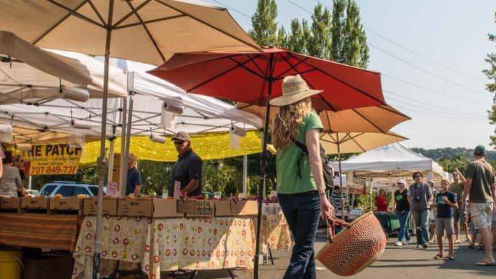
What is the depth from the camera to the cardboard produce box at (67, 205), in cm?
612.9
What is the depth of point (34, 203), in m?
6.449
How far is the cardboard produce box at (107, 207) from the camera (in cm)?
593.4
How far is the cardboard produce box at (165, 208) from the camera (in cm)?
571.1
